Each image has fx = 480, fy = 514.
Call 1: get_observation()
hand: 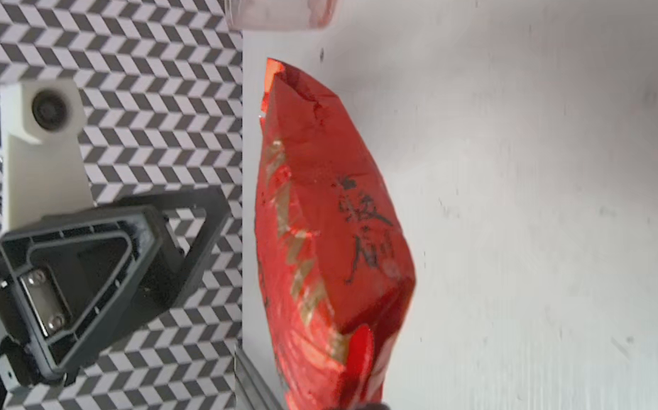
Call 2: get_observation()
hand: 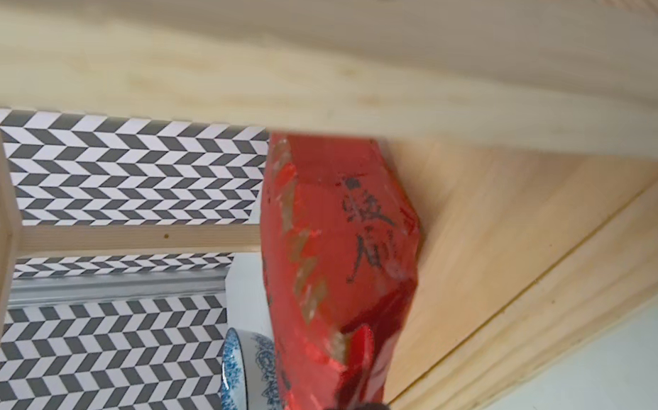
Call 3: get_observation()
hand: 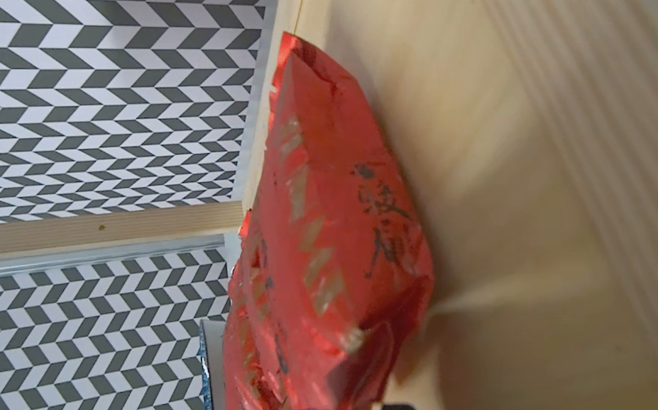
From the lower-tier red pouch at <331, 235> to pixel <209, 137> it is 0.449m.
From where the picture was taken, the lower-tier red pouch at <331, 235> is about 0.101m away.
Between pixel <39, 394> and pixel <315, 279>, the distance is 0.676m.
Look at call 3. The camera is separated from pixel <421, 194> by 0.113m.
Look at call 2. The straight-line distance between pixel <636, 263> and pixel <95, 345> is 0.749m.
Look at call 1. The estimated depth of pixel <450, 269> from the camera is 0.229m.
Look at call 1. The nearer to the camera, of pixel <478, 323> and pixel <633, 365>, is pixel <633, 365>.
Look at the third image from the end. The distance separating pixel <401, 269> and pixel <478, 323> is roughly 0.135m.
